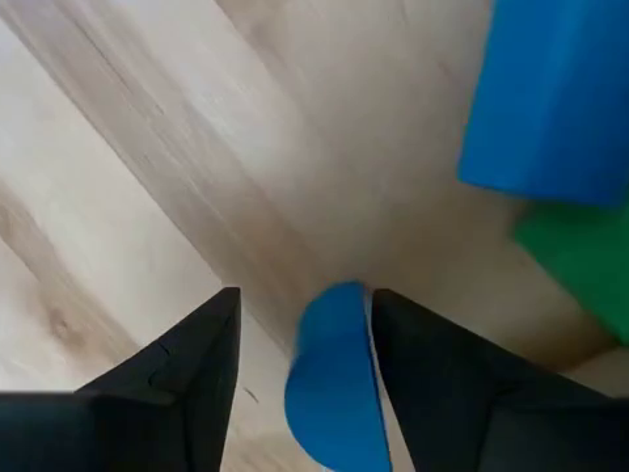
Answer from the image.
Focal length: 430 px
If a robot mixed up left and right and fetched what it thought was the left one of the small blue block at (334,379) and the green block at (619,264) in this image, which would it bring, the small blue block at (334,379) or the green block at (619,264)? the green block
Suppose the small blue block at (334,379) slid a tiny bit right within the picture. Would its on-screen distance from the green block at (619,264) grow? no
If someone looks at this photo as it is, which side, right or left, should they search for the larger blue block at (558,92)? right
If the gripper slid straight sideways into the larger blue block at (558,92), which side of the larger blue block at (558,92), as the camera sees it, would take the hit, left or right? left
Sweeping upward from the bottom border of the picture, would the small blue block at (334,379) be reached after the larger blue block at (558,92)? no
